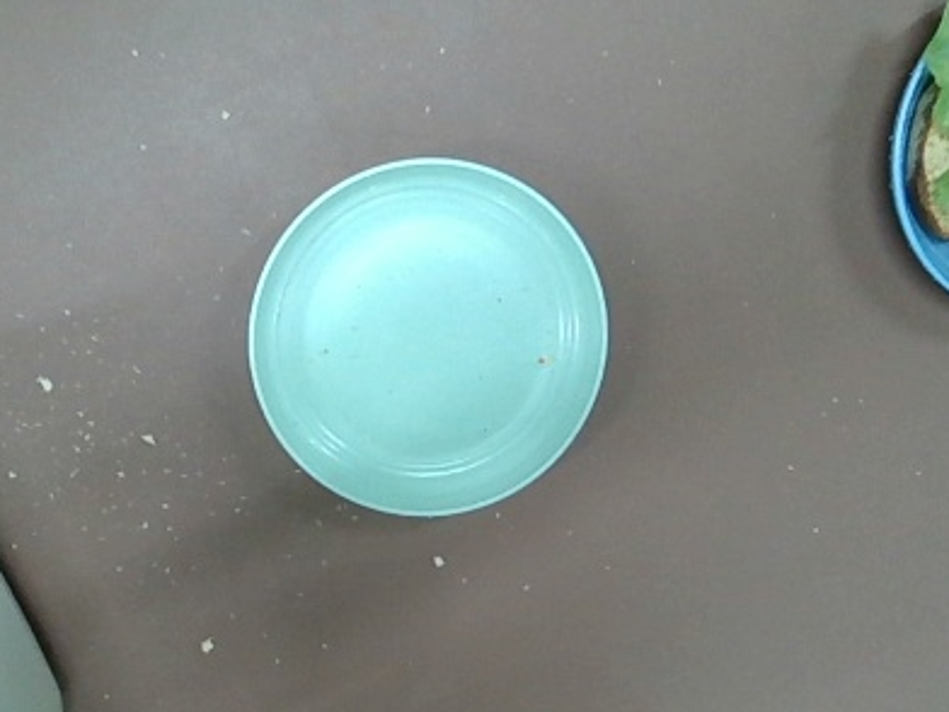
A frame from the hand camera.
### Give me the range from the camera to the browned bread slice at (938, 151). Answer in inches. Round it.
Its depth is about 20 inches.

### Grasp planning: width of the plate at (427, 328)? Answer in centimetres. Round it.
About 20 centimetres.

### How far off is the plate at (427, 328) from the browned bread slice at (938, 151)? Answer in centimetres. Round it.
It comes to 29 centimetres.

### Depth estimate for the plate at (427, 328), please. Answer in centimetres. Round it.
The camera is 53 centimetres from the plate at (427, 328).

